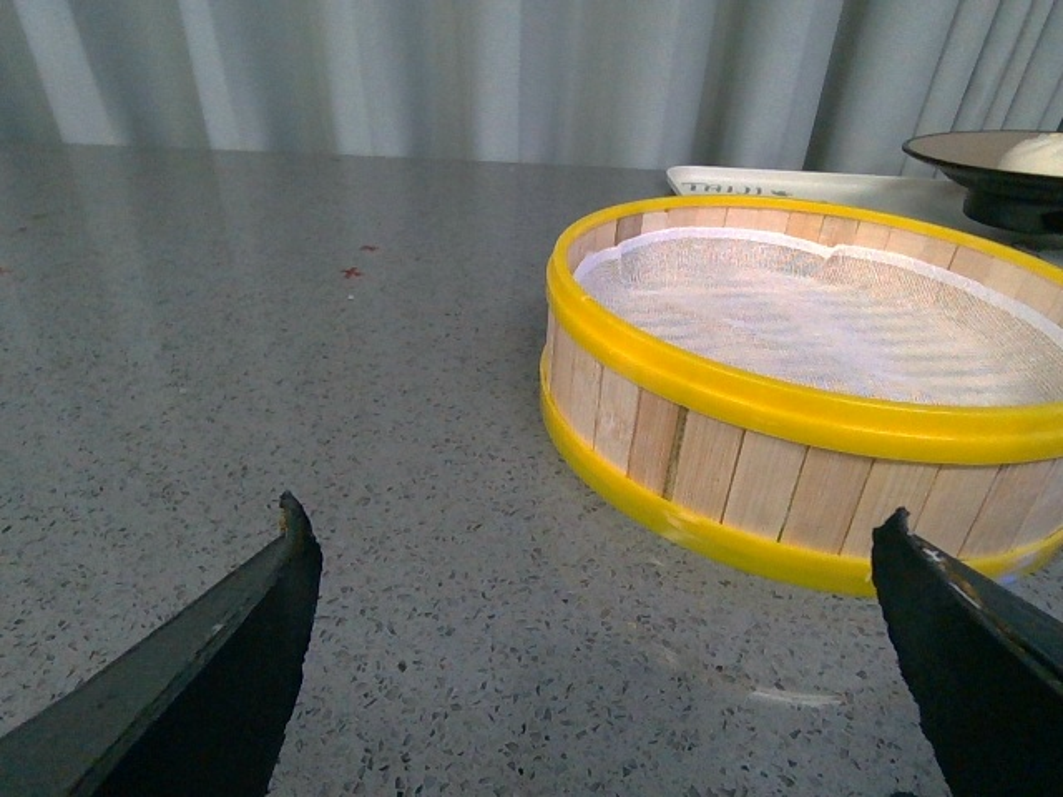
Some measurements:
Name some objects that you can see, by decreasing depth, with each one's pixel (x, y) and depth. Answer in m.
- white tray: [935, 201], 0.637 m
- round wooden basket: [768, 477], 0.195 m

